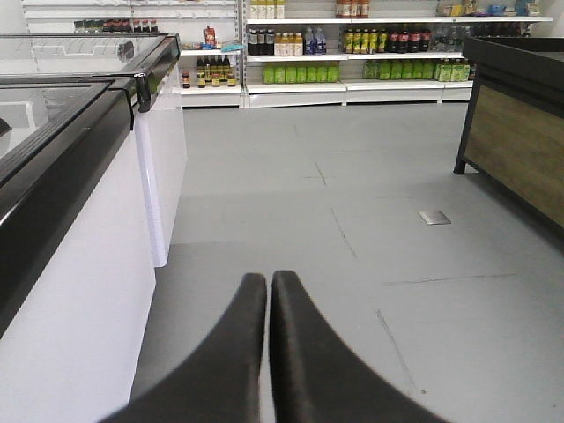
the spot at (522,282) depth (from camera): 1661 mm
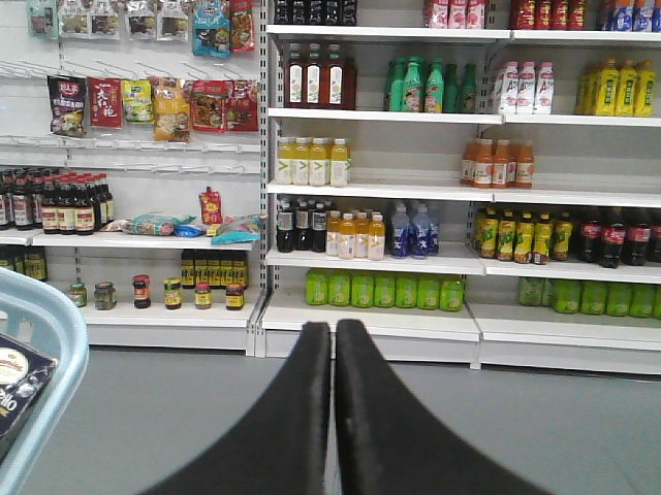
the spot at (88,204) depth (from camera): 2111 mm
